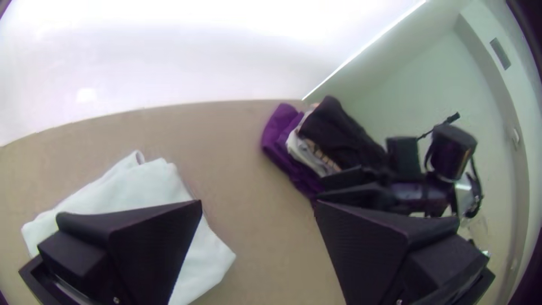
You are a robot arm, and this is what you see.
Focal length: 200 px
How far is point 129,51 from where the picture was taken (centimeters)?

30.2 centimeters

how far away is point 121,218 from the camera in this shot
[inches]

2.1 inches

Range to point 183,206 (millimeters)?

85 millimeters

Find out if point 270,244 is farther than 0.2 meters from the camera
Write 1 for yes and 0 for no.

1

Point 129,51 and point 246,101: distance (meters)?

0.342 meters

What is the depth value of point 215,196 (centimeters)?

35.9 centimeters

